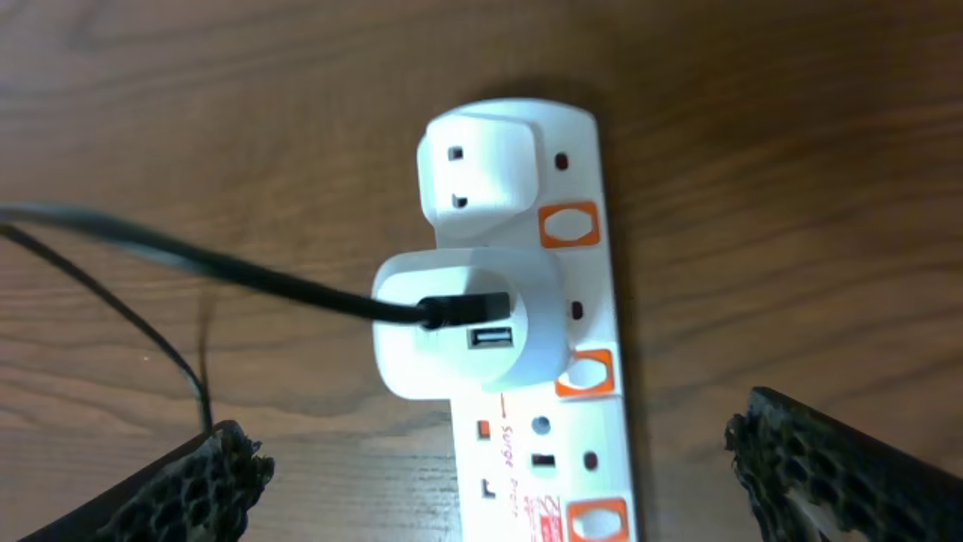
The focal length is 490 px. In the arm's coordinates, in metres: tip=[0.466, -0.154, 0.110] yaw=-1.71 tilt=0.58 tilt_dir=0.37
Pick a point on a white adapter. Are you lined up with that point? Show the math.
White adapter: at (503, 354)
Spot straight below the gripper: (537, 392)
Error right in the picture ~ -0.010 m
Error up in the picture ~ 0.012 m
Picture right, in the arm's axes = (cos(yaw), sin(yaw)) = (cos(-1.71), sin(-1.71)) = (-0.139, -0.990)
Picture up, in the arm's axes = (-sin(yaw), cos(yaw)) = (0.990, -0.139)
Move = error right * picture right + error up * picture up = -0.010 * (-0.139, -0.990) + 0.012 * (0.990, -0.139) = (0.013, 0.008) m
Goal = tip + move = (0.466, -0.154) + (0.013, 0.008) = (0.479, -0.146) m
Length of the move = sqrt(0.013**2 + 0.008**2) = 0.015 m
Lined up (within 0.02 m)? 0.015 < 0.02, so yes
